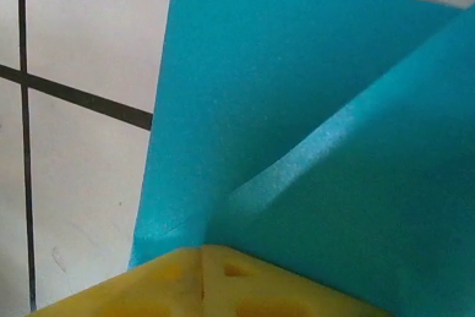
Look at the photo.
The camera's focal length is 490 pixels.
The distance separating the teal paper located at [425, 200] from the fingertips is 2 inches.
